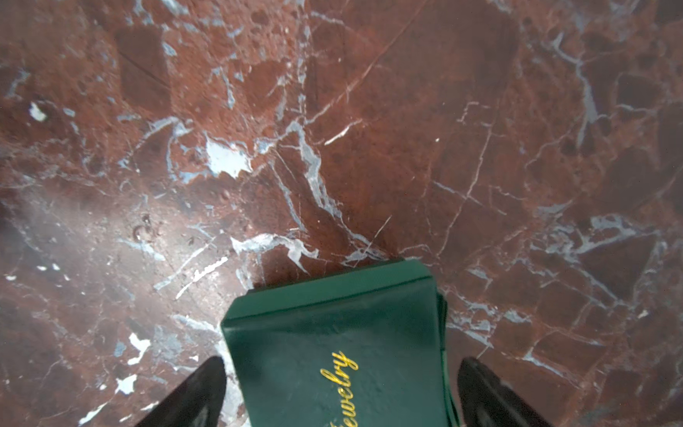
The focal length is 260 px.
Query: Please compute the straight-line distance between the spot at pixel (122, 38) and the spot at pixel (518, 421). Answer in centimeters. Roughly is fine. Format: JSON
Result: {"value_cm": 18}
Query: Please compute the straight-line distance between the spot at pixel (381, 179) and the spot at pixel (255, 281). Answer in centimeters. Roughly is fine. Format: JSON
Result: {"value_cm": 8}
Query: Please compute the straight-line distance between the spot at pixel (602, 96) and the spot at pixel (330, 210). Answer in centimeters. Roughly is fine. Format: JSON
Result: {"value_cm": 15}
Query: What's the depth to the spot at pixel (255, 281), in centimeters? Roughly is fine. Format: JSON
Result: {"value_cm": 13}
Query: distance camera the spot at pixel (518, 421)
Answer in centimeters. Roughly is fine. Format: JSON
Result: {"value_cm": 6}
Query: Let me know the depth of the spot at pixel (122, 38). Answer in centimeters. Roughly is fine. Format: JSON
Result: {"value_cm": 11}
